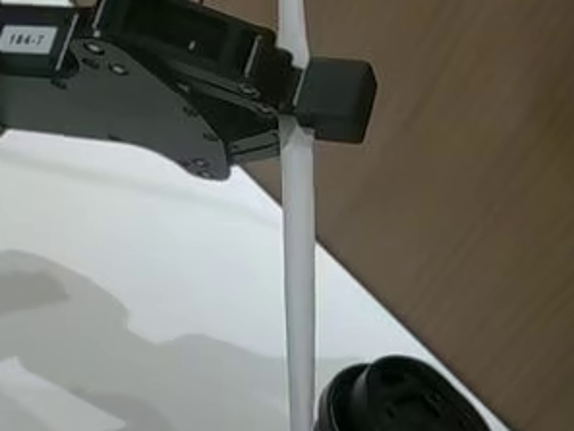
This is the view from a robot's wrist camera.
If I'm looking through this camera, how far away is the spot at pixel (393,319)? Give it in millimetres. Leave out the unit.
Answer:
602
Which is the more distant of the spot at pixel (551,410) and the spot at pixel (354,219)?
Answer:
spot at pixel (354,219)
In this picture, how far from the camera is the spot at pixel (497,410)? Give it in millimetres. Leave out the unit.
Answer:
558
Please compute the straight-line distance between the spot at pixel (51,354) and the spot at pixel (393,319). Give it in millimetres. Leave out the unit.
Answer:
290
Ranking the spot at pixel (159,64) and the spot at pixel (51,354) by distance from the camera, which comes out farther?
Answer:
spot at pixel (51,354)
